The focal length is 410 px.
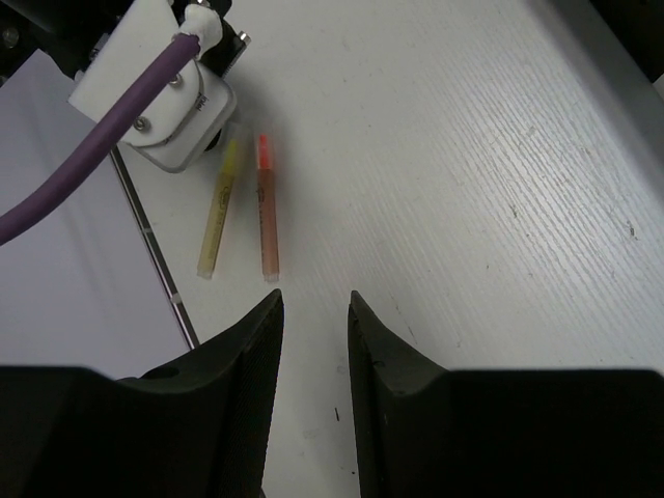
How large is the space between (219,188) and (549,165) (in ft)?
0.733

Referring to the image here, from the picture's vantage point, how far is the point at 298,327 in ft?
0.960

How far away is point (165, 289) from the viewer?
0.332 metres

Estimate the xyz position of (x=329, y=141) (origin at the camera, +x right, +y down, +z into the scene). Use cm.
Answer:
(-0.2, -8.0, 28.5)

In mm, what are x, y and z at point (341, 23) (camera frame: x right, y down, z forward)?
(7, -163, 283)

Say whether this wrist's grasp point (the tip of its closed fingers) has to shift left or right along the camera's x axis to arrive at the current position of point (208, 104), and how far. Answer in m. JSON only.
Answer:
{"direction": "left", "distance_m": 0.040}

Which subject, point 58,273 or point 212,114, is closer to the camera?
point 212,114

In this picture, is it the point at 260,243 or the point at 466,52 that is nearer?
the point at 466,52

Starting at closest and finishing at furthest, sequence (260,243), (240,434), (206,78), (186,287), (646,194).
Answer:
(240,434) → (206,78) → (646,194) → (260,243) → (186,287)

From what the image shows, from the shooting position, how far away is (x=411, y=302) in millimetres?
266

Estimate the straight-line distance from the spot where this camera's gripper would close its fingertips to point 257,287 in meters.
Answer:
0.163

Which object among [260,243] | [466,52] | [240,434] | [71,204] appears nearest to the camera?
[240,434]

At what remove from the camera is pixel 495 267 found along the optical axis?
24.8 centimetres

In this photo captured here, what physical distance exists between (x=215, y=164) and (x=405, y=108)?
15.0 cm

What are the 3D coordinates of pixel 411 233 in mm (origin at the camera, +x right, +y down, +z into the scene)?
(52, -14, 266)

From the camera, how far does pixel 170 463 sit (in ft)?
0.185

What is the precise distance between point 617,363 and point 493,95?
173mm

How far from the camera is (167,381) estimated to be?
0.226ft

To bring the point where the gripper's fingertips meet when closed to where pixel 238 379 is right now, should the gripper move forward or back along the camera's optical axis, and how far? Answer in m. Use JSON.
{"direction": "back", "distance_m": 0.068}

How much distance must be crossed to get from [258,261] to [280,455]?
0.144 m

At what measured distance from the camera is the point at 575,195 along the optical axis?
9.21 inches

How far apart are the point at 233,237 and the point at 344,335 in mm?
113

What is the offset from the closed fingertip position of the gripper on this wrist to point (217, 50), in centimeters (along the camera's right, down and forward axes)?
(-3.7, -9.3, 0.2)

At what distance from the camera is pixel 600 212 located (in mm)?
230

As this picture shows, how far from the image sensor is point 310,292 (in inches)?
11.40

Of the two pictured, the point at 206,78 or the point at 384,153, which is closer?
the point at 206,78

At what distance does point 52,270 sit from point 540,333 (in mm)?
409
